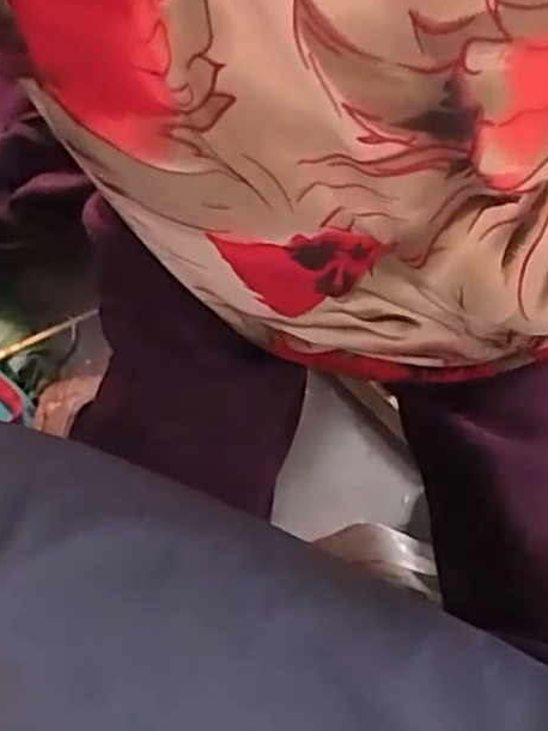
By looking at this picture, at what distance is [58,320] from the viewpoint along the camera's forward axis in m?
0.880

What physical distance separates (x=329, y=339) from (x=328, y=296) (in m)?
0.034

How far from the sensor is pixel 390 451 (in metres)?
0.826

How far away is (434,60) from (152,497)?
0.743 feet

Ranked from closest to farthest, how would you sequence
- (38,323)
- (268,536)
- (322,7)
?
(322,7)
(268,536)
(38,323)

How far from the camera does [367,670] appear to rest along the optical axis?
325mm

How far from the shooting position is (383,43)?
21.2cm

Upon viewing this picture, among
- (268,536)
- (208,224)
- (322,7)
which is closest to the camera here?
(322,7)

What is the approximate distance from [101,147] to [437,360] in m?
0.181

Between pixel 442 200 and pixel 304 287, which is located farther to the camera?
pixel 304 287

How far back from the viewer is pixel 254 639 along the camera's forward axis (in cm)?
33.1

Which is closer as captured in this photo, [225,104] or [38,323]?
[225,104]

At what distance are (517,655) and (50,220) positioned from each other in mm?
725

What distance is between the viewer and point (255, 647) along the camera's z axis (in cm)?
33.0

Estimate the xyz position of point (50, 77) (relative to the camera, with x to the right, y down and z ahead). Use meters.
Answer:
(-0.081, -0.105, 0.286)

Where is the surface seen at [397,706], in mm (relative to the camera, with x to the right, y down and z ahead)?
(52, 143, 321)

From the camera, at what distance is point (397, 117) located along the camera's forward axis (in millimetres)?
229

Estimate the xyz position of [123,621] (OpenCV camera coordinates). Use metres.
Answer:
(-0.063, 0.109, 0.335)

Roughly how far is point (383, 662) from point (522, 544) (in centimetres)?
12.9

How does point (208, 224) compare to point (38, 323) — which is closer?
point (208, 224)

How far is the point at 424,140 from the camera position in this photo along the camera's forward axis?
23.5 cm

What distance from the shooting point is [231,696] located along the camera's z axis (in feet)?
1.077

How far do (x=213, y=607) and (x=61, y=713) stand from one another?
0.077 meters
